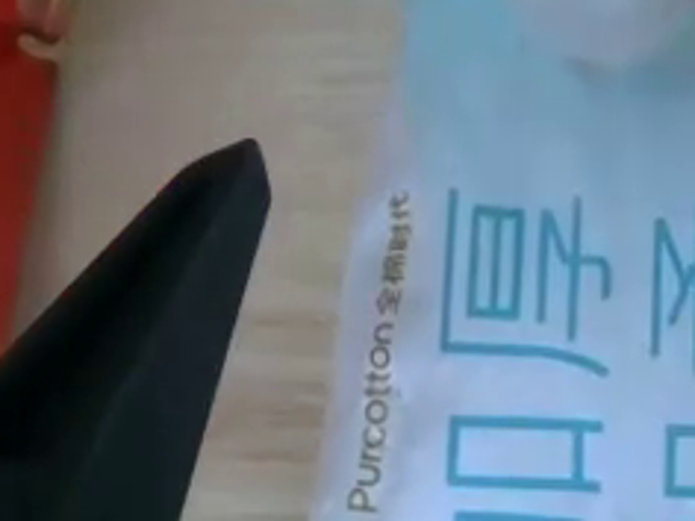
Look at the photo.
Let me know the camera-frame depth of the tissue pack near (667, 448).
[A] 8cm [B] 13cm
B
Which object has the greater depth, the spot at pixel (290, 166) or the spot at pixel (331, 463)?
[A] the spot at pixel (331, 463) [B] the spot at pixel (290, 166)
B
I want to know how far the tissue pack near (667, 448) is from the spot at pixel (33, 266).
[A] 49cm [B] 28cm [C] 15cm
C
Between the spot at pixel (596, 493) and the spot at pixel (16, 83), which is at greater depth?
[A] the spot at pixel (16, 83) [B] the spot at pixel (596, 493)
A
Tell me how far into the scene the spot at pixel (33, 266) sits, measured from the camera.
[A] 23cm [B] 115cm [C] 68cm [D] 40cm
A
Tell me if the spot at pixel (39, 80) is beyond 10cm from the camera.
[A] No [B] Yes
B
